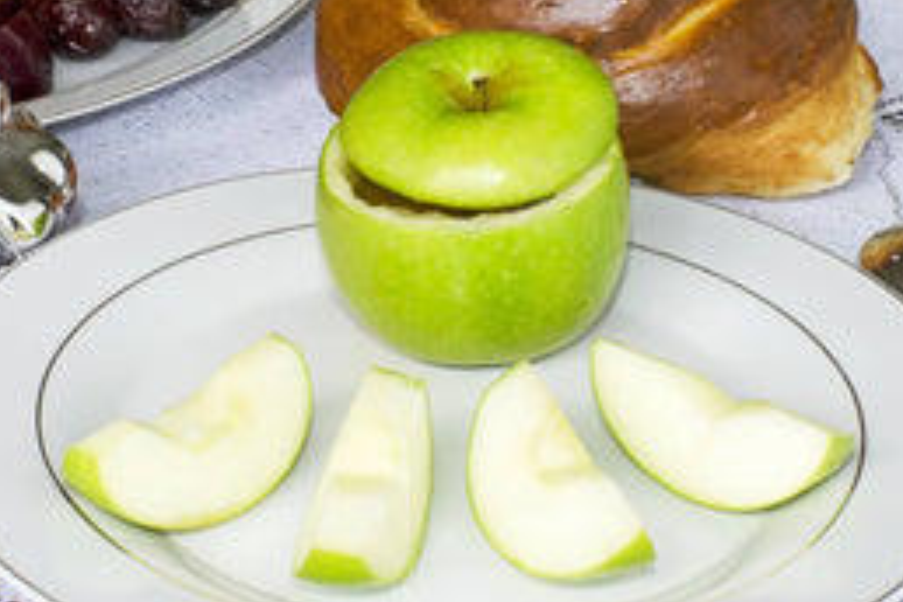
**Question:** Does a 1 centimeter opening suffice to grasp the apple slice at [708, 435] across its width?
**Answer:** No.

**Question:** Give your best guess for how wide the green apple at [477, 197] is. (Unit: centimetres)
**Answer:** Roughly 8.3 centimeters.

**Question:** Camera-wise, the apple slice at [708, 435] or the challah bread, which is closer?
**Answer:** The apple slice.

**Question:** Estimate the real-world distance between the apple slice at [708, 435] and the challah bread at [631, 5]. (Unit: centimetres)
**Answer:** Roughly 17.6 centimeters.

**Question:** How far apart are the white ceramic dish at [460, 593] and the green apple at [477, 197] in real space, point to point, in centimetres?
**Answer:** Roughly 12.2 centimeters.

